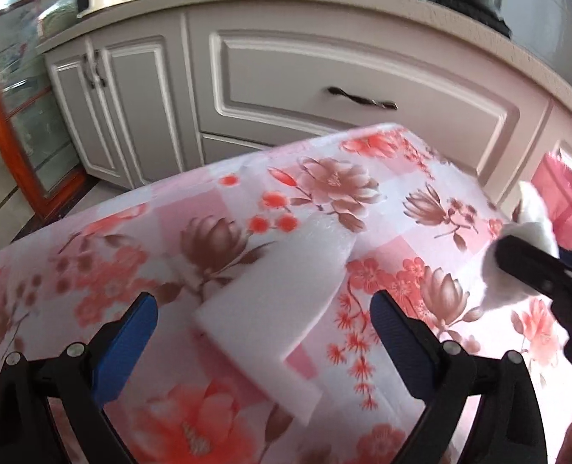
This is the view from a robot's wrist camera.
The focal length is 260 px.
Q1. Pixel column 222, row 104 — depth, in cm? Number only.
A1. 52.0

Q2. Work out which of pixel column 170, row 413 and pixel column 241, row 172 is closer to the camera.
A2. pixel column 170, row 413

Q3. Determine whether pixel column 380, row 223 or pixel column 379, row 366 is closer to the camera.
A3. pixel column 379, row 366

